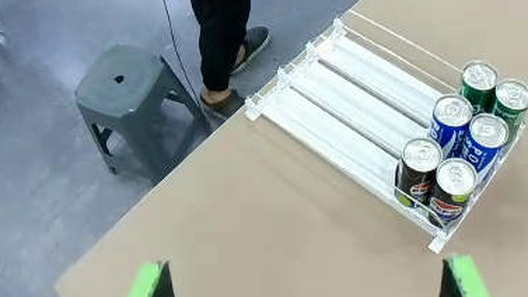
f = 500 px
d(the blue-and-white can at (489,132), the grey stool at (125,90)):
1179 mm
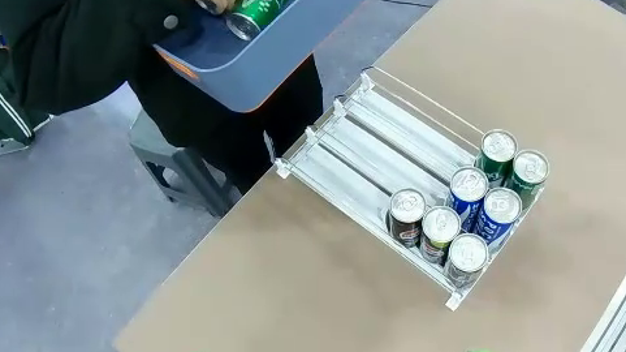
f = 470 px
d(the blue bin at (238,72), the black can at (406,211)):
284 mm
